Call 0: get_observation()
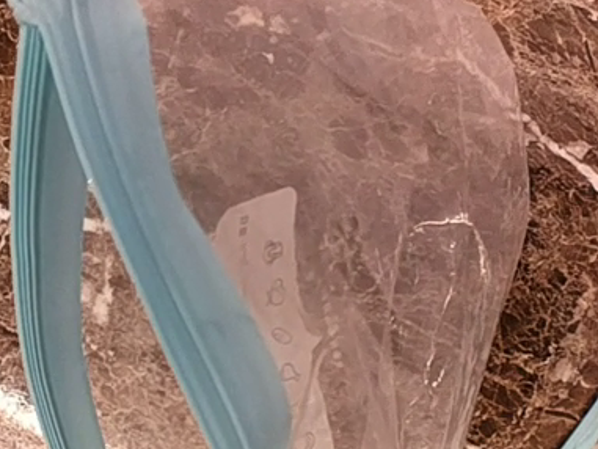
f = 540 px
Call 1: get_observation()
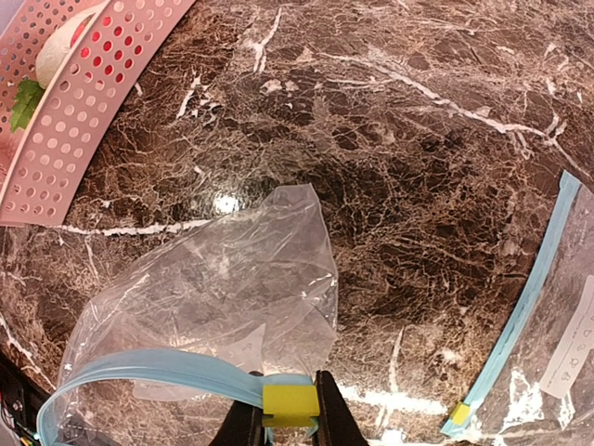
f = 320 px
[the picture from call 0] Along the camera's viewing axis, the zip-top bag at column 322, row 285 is 0.211 metres out.
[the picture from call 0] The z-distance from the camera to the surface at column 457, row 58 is 0.222 metres.
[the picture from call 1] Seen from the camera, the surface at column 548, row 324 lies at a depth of 0.159 metres.
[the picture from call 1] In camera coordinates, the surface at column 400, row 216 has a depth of 0.193 metres.
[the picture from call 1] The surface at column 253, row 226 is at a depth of 0.211 metres.
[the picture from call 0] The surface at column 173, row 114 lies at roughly 0.219 metres from the camera.
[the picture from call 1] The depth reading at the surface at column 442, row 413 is 0.170 metres.
